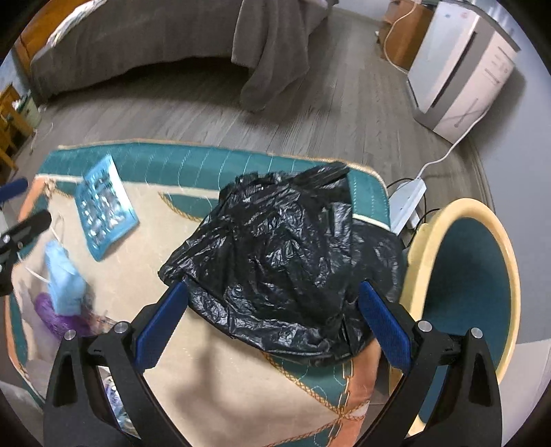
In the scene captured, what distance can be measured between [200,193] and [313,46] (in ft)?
3.718

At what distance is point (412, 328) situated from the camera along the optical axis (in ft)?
0.202

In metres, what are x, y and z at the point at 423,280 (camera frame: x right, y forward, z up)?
(0.103, 0.114, -0.038)

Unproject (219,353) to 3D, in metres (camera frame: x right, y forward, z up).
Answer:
(-0.038, 0.128, -0.093)

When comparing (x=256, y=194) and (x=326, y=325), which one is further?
(x=256, y=194)

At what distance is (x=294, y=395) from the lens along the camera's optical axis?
4.49 inches

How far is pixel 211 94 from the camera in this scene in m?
0.572

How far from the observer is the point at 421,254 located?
122 millimetres

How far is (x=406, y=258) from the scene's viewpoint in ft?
0.418

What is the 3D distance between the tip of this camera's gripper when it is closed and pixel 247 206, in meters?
0.050

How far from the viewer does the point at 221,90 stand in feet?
1.907

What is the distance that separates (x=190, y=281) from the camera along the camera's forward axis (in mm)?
112

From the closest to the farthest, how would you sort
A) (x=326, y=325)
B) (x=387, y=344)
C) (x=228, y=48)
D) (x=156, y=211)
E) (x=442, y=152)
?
(x=387, y=344)
(x=326, y=325)
(x=156, y=211)
(x=228, y=48)
(x=442, y=152)

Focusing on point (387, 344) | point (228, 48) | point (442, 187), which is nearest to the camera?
point (387, 344)

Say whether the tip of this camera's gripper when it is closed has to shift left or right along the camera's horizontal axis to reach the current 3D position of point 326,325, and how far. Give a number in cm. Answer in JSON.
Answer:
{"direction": "right", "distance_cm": 2.8}

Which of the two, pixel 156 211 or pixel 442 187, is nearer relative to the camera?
pixel 156 211

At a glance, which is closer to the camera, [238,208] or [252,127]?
[238,208]

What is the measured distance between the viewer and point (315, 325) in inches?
4.12

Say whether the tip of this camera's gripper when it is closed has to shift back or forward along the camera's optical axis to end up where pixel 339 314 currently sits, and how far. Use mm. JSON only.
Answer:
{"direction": "back", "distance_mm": 26}

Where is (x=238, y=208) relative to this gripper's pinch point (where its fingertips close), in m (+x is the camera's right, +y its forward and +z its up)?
(-0.022, 0.001, 0.047)

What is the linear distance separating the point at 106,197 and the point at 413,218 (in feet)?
1.772

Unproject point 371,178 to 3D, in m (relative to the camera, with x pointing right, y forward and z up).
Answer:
(0.097, 0.189, 0.046)

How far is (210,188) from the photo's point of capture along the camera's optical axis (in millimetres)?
166

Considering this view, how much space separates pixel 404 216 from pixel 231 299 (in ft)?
1.263

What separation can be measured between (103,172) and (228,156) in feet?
0.454

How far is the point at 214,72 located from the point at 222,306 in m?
0.839

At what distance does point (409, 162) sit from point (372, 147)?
135mm
